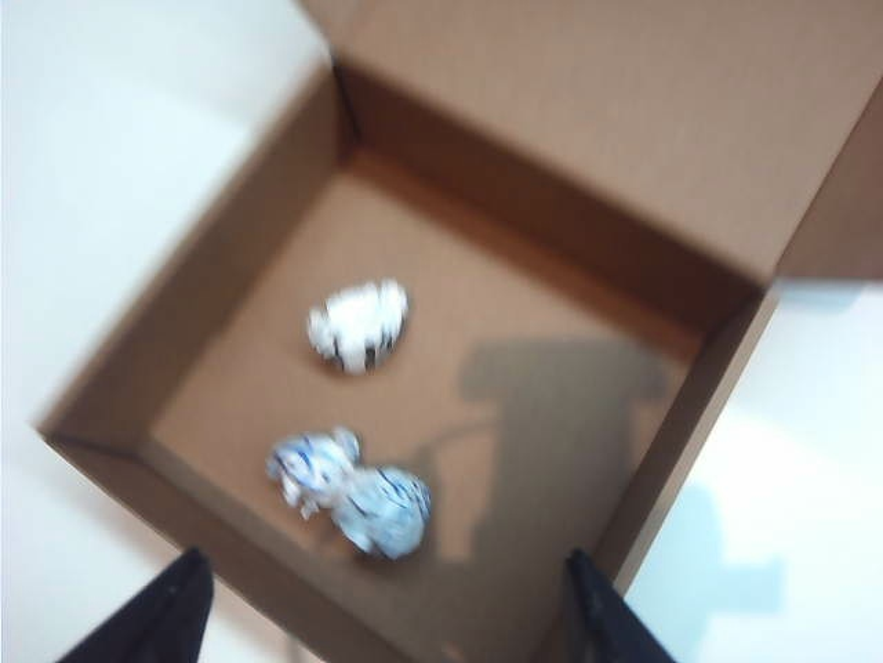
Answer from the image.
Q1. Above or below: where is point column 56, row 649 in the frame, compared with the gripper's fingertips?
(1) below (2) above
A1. (1)

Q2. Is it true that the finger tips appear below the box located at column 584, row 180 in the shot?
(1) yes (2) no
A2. (1)

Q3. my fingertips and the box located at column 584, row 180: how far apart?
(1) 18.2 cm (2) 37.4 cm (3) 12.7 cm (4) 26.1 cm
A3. (1)

